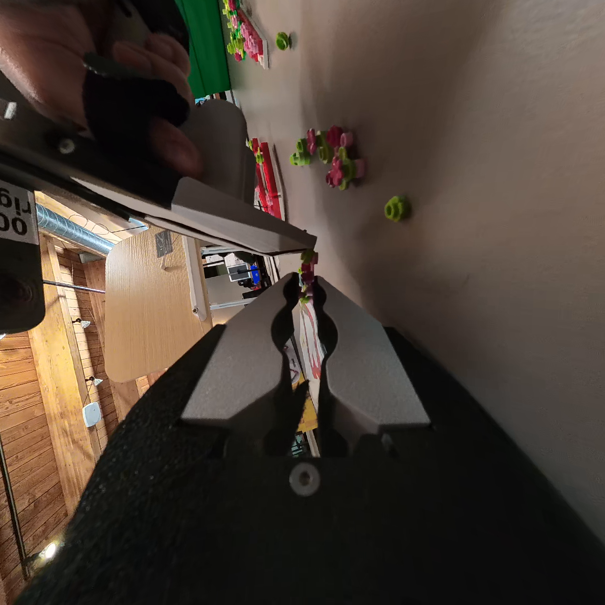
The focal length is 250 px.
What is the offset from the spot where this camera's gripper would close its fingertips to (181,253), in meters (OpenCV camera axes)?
(-0.268, -0.093, 0.407)

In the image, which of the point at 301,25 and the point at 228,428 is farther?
the point at 301,25

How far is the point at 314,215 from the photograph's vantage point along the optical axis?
17.7 cm

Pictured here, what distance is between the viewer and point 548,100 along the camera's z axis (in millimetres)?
40

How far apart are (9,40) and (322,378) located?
0.147m

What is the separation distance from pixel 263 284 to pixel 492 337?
13.834 feet

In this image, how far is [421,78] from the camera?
62 millimetres

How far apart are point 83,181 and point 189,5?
1.560 ft

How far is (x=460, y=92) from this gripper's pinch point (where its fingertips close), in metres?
0.108

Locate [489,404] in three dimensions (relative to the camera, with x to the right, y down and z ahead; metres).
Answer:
(0.049, 0.027, 0.067)

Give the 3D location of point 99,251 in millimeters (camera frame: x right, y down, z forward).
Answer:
(-2778, -693, 3478)

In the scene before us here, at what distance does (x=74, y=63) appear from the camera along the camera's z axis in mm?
89

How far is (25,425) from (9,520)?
0.806m

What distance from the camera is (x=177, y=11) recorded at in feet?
0.424

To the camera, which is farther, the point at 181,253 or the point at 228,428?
the point at 181,253

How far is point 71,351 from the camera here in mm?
2974

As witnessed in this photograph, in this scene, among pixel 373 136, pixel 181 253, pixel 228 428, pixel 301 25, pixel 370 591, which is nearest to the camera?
pixel 370 591

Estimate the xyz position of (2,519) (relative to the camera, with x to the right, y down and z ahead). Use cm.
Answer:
(-263.7, 191.0, 223.4)

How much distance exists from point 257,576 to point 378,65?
0.403 ft

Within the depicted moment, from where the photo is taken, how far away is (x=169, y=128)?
0.102 m

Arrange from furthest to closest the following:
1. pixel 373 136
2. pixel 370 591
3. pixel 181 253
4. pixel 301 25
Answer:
pixel 181 253 > pixel 301 25 > pixel 373 136 > pixel 370 591

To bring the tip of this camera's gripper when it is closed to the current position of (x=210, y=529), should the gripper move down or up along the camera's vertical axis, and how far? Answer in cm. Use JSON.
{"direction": "down", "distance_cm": 5.4}

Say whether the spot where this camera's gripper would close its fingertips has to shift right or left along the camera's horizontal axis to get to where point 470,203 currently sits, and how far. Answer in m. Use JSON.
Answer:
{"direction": "right", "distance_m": 0.038}

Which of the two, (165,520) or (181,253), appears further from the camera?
(181,253)

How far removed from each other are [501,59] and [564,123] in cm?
1.8

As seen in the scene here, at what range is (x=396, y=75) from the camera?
0.070m

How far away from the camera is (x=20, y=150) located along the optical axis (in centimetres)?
8.8
